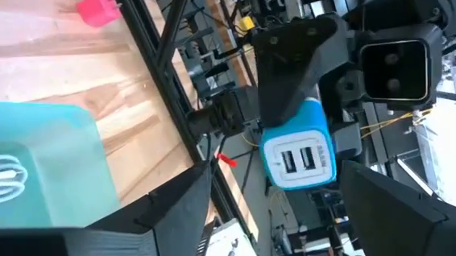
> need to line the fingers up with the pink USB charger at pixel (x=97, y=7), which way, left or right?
Easy: left.
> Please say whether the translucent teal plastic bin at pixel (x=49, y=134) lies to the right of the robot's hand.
No.
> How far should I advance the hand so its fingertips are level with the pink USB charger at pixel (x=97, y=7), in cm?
30.1 cm in the pointing direction.
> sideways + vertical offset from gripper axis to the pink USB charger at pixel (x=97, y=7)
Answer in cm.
Go 23.1 cm left and 8.6 cm up.
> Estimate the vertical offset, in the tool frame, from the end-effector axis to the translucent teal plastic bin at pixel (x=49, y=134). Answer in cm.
Shift 2.8 cm down.
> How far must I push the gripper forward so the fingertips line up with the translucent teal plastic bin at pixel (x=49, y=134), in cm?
11.5 cm along the approach axis.
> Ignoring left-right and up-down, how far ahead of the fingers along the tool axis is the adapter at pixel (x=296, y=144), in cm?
About 1.2 cm.
